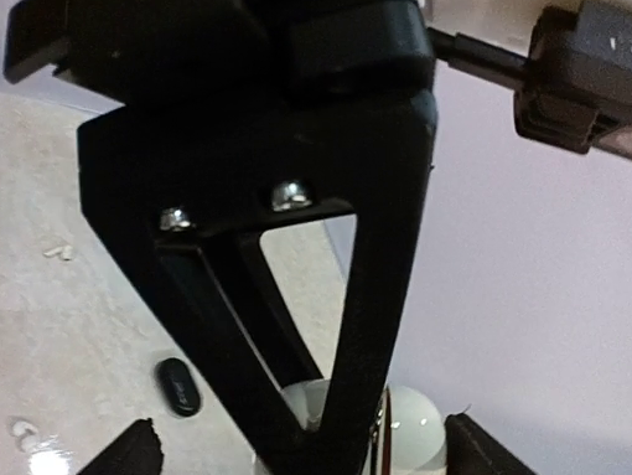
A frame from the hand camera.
Looking through the camera, the spot at (237, 326) is about 8 cm away.
Looking at the spot at (477, 459) and the spot at (604, 325), the one further back is the spot at (604, 325).
The actual distance between the spot at (186, 170) and the spot at (237, 326) is close to 3 cm.
